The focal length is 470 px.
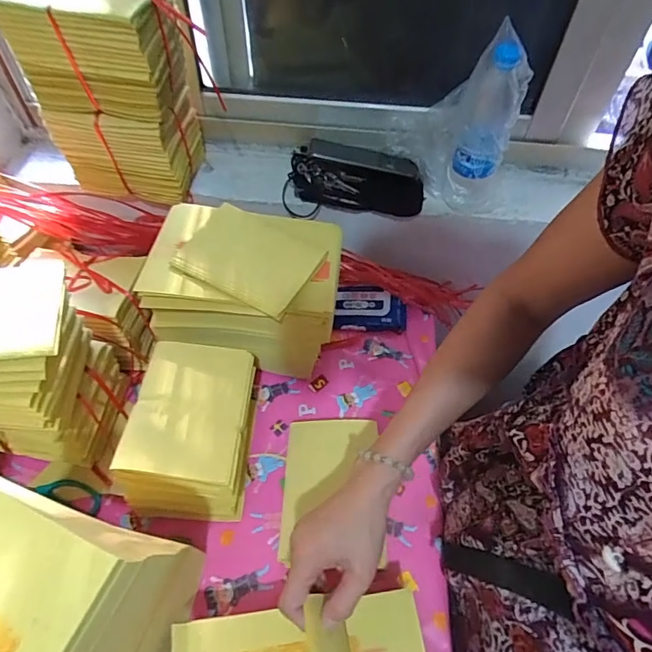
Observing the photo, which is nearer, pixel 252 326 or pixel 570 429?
pixel 570 429

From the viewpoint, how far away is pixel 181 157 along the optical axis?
2.230 feet

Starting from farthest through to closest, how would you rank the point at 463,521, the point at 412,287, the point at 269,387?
the point at 412,287, the point at 269,387, the point at 463,521

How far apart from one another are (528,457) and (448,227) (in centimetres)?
46.5

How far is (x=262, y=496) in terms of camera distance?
594 mm

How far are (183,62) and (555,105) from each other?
522 millimetres

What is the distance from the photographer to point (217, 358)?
22.37 inches

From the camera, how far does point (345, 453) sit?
575 millimetres

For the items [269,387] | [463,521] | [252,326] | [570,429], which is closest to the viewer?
[570,429]

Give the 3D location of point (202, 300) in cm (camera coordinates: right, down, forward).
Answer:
(-15.1, -3.1, 56.8)

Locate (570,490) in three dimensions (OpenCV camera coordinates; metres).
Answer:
(0.151, 0.101, 0.288)

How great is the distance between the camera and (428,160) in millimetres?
707

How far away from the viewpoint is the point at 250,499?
1.939 feet

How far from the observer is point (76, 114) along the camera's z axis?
616 millimetres

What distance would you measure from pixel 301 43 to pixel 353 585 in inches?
36.77

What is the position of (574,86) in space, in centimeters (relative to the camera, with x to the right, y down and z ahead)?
(33.5, -32.2, 62.4)

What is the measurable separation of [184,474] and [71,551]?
8.01 inches

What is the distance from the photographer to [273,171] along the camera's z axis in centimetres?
74.5

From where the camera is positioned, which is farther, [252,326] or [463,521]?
[252,326]

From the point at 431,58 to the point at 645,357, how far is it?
1.064 metres

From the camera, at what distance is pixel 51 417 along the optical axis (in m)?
0.470

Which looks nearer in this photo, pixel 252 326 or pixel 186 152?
pixel 252 326

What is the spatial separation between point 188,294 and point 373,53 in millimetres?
756
